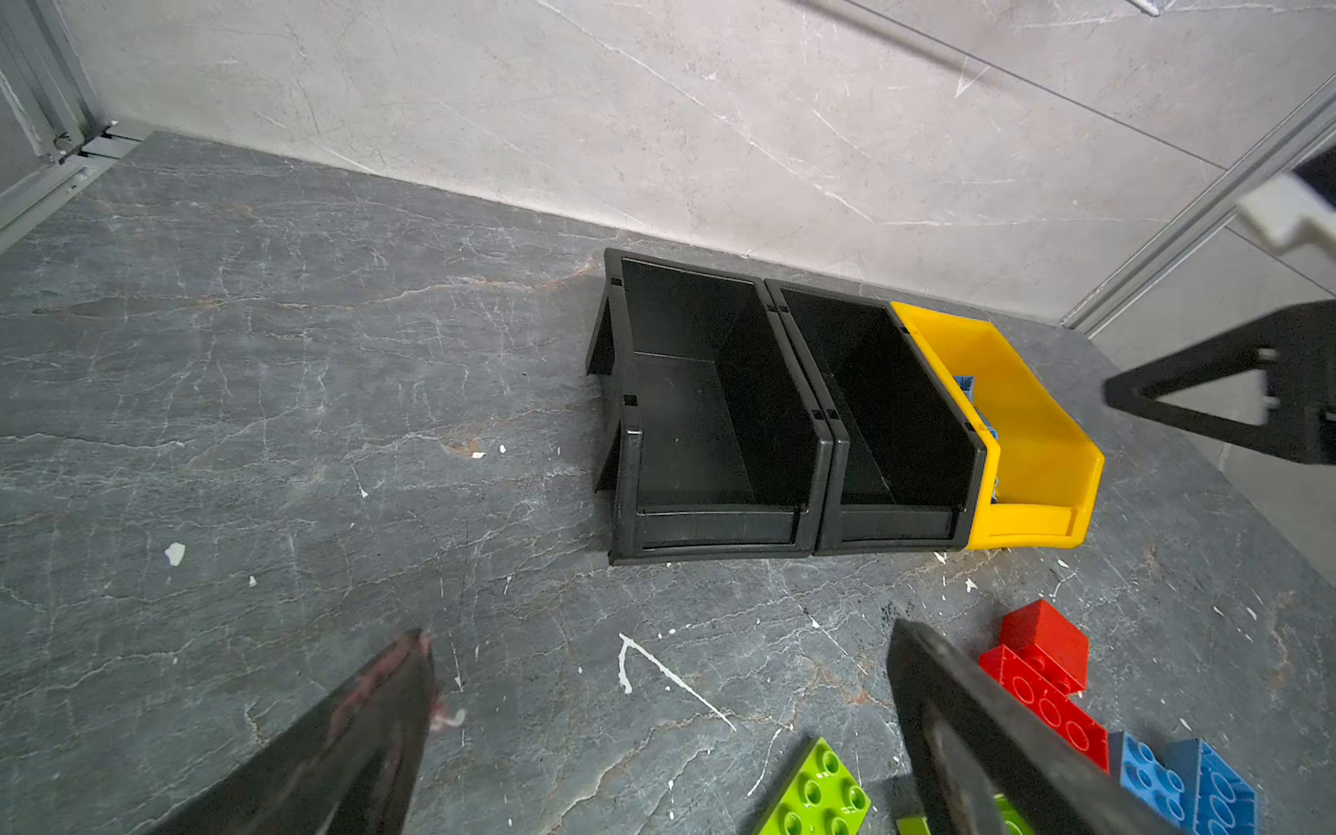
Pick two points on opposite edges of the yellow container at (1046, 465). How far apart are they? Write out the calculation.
Real span ~ 18.4 cm
Edge pixels: (979, 321), (1049, 546)
Apparent span = sqrt((1049 - 979)**2 + (546 - 321)**2) = 236 px
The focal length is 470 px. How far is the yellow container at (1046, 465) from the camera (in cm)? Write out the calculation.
Depth = focal length * real span / apparent span = 470 * 18.4 / 236 = 36.6 cm
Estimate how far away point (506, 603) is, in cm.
23.2
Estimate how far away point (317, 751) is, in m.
0.07
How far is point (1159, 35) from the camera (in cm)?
46.4
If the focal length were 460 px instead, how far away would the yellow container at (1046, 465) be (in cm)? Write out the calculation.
Depth = focal length * real span / apparent span = 460 * 18.4 / 236 = 35.9 cm
